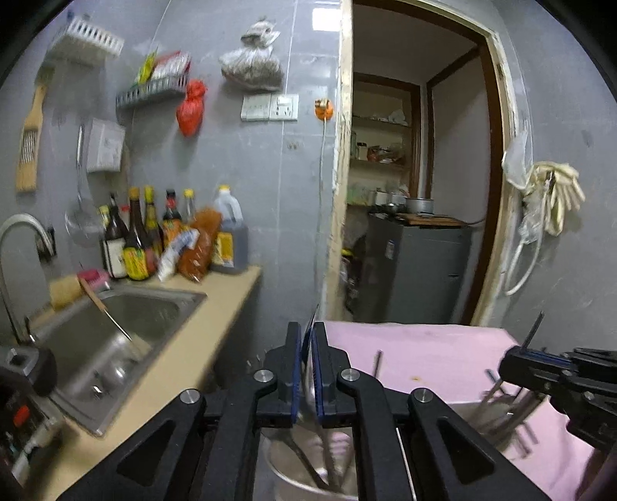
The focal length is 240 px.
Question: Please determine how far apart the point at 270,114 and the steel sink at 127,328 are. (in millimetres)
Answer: 712

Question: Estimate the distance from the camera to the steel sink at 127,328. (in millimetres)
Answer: 472

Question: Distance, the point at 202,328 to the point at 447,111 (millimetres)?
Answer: 1910

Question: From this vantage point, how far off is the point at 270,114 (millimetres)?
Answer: 586

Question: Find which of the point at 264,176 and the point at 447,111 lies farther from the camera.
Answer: point at 447,111

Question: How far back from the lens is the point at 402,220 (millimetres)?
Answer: 1147

